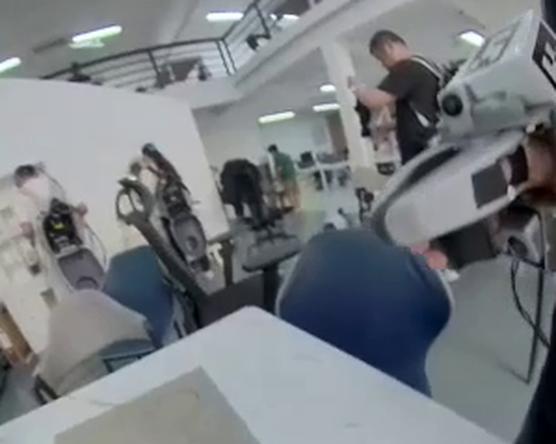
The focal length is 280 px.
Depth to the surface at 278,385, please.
Measured from the camera, the surface at 278,385 is 35.8 cm away.
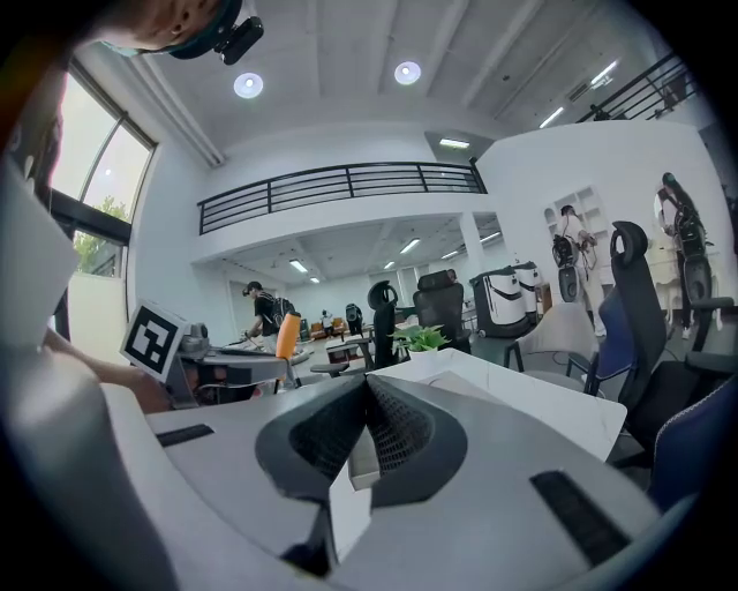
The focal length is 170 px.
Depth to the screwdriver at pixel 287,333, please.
Measured from the camera, the screwdriver at pixel 287,333 is 22.2 cm away.
